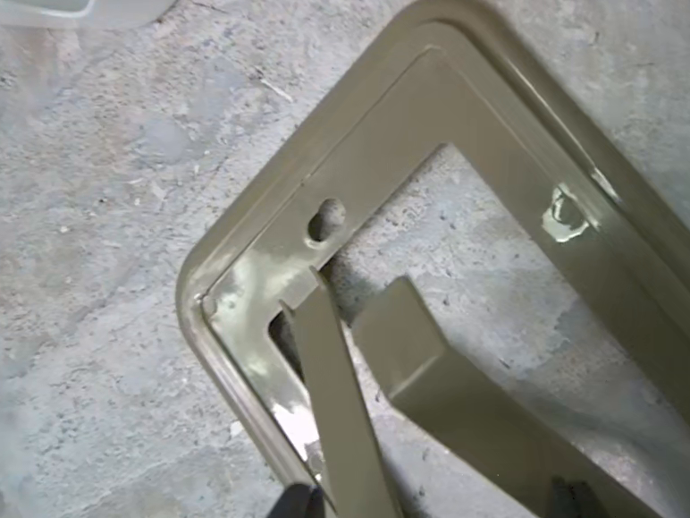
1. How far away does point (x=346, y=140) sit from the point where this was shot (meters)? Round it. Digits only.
0.16
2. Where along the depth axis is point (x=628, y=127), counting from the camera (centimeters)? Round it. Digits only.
13
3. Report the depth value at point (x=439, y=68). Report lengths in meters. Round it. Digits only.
0.14
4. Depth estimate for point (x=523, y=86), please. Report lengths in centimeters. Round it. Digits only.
14
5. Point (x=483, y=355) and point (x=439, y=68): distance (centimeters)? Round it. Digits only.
7
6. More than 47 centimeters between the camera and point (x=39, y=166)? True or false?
False
